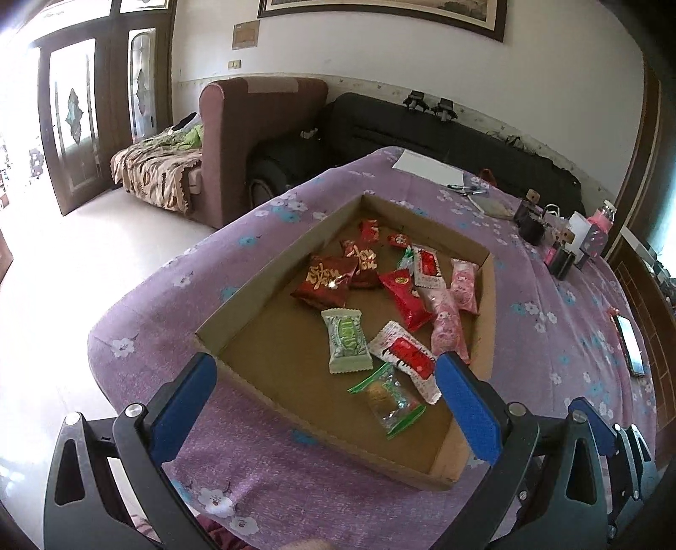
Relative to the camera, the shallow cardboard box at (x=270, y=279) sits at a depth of 9.2 inches.
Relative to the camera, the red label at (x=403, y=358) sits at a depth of 7.8 inches.
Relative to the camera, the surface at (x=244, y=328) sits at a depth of 8.5 inches.
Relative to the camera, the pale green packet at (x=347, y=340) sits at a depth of 8.0 inches.
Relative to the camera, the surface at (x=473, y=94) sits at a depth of 46.5 inches.
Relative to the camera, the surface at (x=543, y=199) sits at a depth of 44.8 inches.
